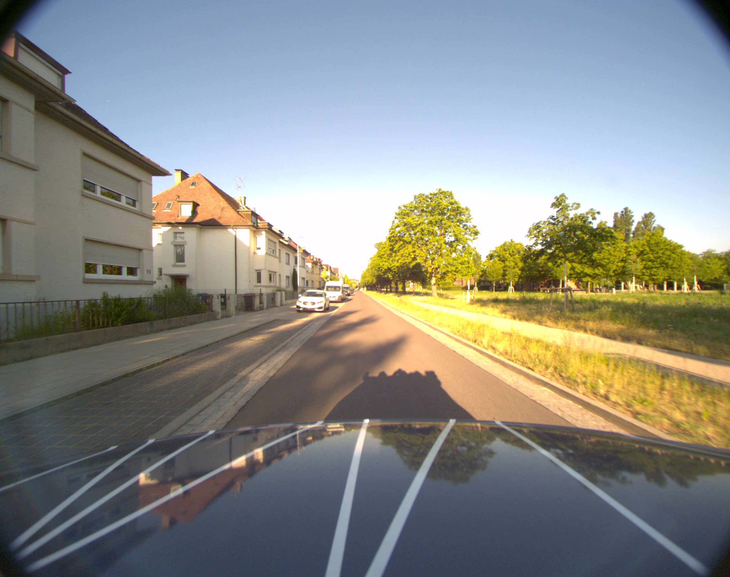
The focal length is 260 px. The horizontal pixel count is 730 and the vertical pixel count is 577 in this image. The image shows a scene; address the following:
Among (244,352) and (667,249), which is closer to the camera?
(244,352)

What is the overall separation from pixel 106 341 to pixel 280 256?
84.3 feet

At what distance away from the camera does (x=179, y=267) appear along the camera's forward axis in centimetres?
2155

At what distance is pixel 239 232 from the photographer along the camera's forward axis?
22232mm

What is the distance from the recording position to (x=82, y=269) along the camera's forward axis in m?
8.90

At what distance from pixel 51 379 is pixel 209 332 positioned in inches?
184

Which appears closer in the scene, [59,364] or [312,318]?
[59,364]

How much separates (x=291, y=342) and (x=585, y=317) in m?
11.7

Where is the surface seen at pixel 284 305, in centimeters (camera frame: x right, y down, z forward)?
(-718, 121, 2243)

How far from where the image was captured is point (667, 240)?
36668 millimetres

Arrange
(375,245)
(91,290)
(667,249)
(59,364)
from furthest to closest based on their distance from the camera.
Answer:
(375,245)
(667,249)
(91,290)
(59,364)

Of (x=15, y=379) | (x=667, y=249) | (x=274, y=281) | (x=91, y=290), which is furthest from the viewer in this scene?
(x=667, y=249)

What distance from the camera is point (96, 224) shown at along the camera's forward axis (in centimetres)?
937

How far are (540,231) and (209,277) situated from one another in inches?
946

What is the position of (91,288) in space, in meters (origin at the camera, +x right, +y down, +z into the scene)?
(-9.88, -0.11, 9.21)

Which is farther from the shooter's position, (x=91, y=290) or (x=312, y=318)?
(x=312, y=318)

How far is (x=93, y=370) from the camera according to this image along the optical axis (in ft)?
16.6

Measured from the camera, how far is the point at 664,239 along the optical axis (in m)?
36.7

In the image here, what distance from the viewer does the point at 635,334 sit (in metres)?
7.05

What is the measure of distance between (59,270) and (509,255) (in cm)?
6101

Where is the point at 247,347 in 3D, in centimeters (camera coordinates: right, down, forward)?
(-341, 161, 739)

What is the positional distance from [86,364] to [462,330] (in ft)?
33.2

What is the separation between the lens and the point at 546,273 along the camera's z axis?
5618 centimetres
